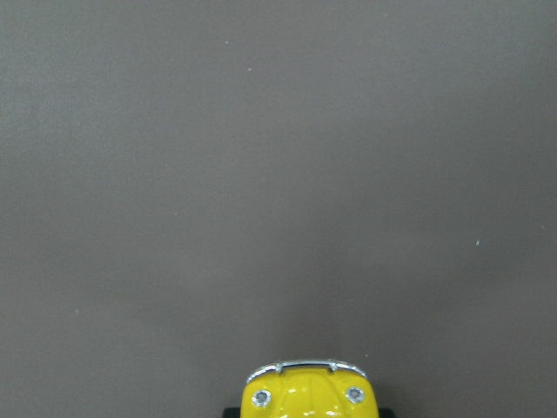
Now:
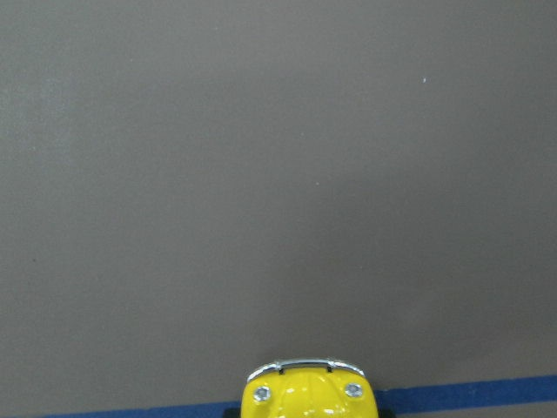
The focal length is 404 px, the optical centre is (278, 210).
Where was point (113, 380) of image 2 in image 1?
out of view
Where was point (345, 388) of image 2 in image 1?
moved
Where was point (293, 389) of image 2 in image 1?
moved
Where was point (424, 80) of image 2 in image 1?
[476, 244]
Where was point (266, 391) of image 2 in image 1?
moved
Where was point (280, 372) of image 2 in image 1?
moved
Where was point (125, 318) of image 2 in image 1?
out of view
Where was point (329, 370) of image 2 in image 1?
moved
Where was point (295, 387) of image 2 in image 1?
moved
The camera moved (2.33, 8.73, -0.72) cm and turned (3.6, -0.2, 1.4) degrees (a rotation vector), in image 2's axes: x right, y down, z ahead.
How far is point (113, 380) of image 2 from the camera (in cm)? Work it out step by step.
Match in image 1: out of view, so can't triangulate
Depth by eye ≈ 16.5 cm
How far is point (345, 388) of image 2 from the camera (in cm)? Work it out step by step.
Match in image 1: it moved, so can't triangulate
Depth by eye ≈ 13.7 cm
